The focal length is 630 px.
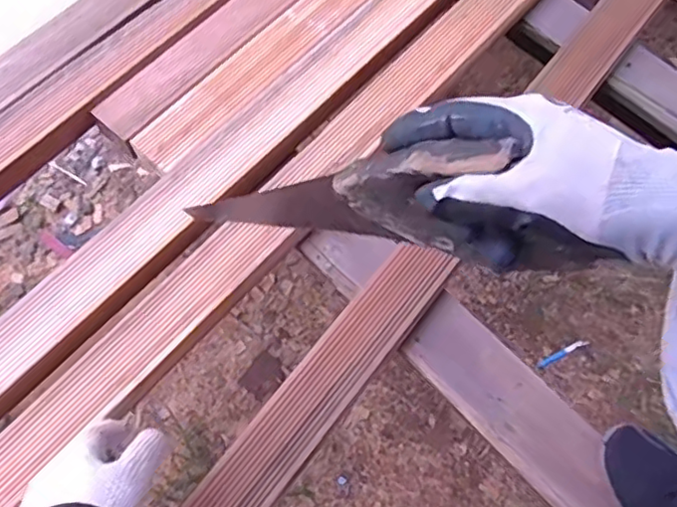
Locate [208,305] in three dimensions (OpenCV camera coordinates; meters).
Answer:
(-0.149, 0.060, 0.719)

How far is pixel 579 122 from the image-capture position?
0.310 metres

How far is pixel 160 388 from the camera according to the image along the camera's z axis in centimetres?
148.5

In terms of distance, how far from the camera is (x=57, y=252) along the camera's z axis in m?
1.679

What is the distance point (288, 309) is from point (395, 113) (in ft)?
2.909

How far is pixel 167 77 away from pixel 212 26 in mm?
101

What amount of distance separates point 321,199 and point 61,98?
54.7 centimetres

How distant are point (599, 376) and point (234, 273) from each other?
3.782 feet

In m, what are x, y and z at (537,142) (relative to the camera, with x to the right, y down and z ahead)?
(0.098, -0.055, 0.310)

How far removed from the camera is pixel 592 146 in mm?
302

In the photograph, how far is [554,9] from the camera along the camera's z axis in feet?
3.207

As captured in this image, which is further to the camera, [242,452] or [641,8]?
[641,8]

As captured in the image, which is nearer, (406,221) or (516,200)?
(516,200)

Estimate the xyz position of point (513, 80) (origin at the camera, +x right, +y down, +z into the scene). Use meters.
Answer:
(0.504, -0.501, 1.812)

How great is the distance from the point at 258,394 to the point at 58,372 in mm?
821

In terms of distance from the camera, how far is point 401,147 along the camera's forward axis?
0.376 meters

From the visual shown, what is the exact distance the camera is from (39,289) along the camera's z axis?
705 mm

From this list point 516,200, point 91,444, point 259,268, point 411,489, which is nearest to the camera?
point 516,200

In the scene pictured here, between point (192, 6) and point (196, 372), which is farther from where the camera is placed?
point (196, 372)

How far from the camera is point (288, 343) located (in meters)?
1.530

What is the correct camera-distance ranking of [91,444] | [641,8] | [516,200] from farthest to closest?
[641,8] → [91,444] → [516,200]

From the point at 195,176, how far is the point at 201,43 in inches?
8.73

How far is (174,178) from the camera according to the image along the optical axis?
0.748m
